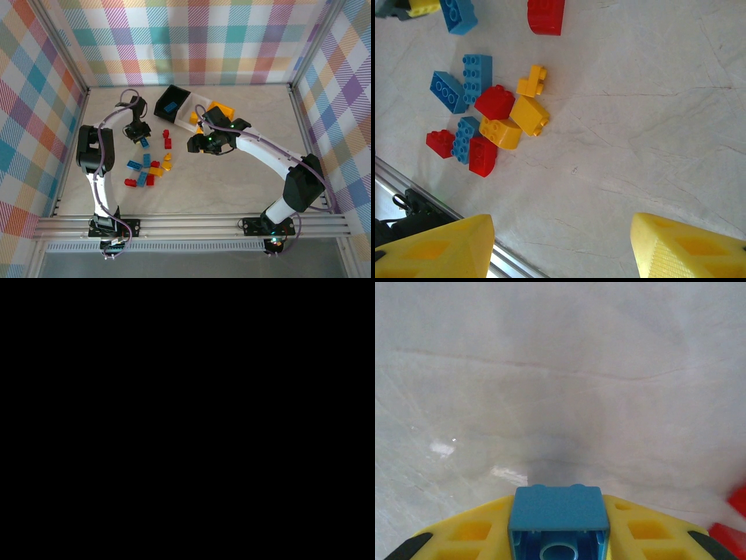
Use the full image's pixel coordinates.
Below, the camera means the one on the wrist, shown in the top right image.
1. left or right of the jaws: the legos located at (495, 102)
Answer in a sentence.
In this image, the legos located at (495, 102) sits on the gripper's left.
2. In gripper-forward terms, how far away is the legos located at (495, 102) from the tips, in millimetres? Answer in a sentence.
Counting only the direction the gripper points, the legos located at (495, 102) is ahead of the jaw tips by 195 millimetres.
